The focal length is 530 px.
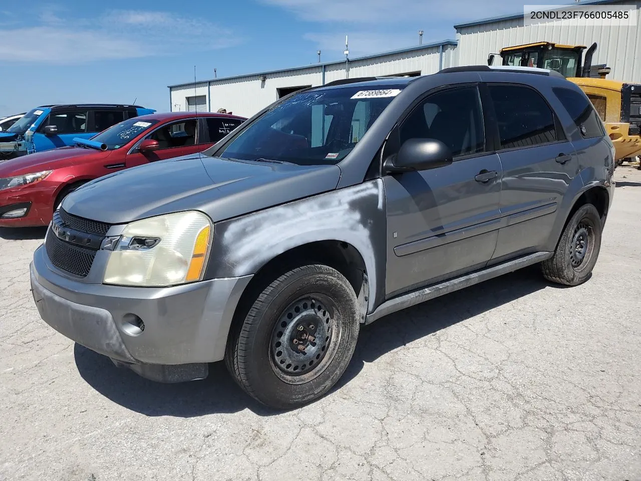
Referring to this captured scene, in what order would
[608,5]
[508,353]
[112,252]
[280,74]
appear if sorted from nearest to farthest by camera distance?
[112,252], [508,353], [608,5], [280,74]

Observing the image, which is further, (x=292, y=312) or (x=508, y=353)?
(x=508, y=353)

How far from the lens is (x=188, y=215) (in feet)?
8.18

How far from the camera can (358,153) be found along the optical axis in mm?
3051

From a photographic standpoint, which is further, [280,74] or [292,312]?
[280,74]

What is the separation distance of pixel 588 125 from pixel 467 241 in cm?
200

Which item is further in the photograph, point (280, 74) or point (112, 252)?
point (280, 74)

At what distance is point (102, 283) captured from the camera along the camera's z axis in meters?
2.50

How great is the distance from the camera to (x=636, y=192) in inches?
437

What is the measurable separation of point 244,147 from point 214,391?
5.57ft

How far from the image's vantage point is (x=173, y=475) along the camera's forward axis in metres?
2.37

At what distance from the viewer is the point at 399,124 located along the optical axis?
3213 millimetres

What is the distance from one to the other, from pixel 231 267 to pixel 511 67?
10.3ft

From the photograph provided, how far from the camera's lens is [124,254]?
2473 millimetres

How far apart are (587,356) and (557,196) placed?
1.34 meters

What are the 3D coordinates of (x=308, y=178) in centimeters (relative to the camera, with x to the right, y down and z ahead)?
(-7, -33, 283)

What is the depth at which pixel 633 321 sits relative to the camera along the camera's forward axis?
4074 millimetres

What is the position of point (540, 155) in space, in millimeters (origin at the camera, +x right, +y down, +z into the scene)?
(1683, -651, 4047)

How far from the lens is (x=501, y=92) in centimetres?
390

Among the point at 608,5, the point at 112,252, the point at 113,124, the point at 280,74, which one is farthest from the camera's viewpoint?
the point at 280,74

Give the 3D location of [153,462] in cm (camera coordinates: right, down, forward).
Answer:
(-77, 103, 245)

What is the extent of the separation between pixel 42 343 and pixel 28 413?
0.93 meters

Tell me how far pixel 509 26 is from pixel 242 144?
58.3 ft
